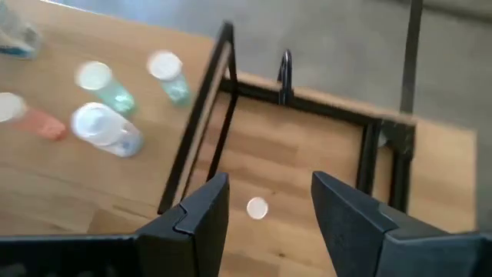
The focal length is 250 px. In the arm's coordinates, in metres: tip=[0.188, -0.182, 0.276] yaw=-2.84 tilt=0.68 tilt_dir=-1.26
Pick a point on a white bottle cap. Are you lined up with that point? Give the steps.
White bottle cap: pixel (257, 208)
Spot straight below the gripper: (259, 209)
Error right in the image ~ -0.003 m
Error up in the image ~ 0.002 m
Image right, in the arm's axes = (cos(yaw), sin(yaw)) = (cos(-2.84), sin(-2.84)) = (-0.955, -0.297)
Image up, in the arm's axes = (-sin(yaw), cos(yaw)) = (0.297, -0.955)
Move = error right * image right + error up * image up = -0.003 * (-0.955, -0.297) + 0.002 * (0.297, -0.955) = (0.003, -0.001) m
New position = tip + move = (0.188, -0.182) + (0.003, -0.001) = (0.191, -0.183) m
Length of the move = sqrt(0.003**2 + (-0.001)**2) = 0.003 m
Lined up (within 0.02 m)? 0.003 < 0.02, so yes
